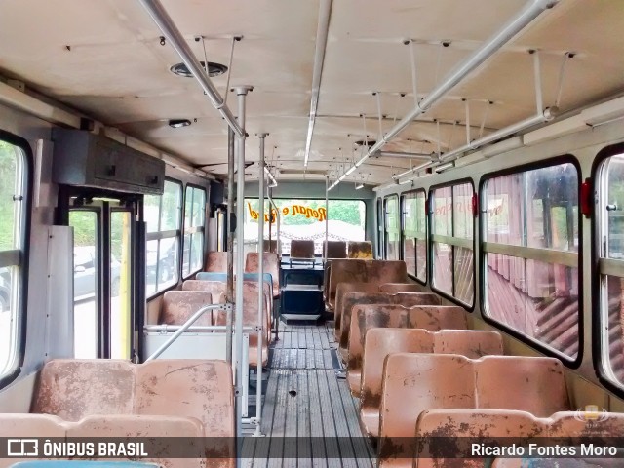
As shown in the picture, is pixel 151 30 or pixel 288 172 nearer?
pixel 151 30

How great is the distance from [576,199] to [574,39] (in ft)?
4.35

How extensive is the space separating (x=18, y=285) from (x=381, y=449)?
204 cm

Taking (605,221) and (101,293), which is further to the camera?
(101,293)

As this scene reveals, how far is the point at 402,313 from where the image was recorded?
424 cm

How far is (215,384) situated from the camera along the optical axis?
2.59 m

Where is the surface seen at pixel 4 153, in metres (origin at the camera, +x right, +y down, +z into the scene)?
(-1.56, -0.41, 2.63)

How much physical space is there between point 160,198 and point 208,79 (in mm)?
3915

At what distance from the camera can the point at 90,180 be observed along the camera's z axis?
3000 millimetres

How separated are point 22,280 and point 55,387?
587 mm

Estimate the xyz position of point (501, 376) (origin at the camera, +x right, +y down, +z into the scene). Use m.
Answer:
(0.99, 0.75, 2.72)

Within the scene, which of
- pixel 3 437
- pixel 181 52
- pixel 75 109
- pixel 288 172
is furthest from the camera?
pixel 288 172

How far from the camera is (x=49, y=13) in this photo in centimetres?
182

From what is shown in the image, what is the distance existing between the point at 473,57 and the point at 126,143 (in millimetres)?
3309

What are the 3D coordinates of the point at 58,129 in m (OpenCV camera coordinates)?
(-1.47, -0.61, 3.01)

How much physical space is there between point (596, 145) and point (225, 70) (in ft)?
6.57

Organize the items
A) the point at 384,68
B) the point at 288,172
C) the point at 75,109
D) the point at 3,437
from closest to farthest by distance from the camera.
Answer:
1. the point at 3,437
2. the point at 384,68
3. the point at 75,109
4. the point at 288,172

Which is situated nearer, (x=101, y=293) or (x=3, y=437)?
(x=3, y=437)

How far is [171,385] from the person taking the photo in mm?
2580

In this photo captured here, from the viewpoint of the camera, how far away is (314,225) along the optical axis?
35.6 ft

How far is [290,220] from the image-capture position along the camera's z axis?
1080 cm

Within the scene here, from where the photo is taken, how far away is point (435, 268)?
635 cm

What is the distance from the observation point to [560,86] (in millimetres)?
2410
